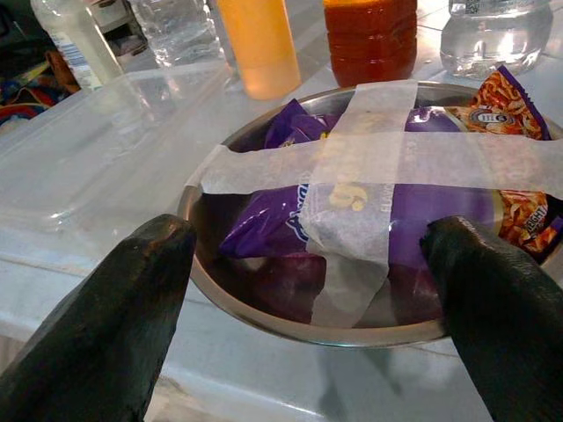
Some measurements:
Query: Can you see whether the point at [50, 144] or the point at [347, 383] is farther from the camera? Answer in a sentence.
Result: The point at [50, 144] is deeper.
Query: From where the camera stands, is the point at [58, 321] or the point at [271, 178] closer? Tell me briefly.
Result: Looks like the point at [58, 321].
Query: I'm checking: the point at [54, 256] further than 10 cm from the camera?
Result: yep
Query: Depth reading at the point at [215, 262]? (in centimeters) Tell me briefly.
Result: Somewhere near 15.4 cm.
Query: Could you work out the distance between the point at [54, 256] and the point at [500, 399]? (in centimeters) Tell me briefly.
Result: Straight line: 22.6 cm.
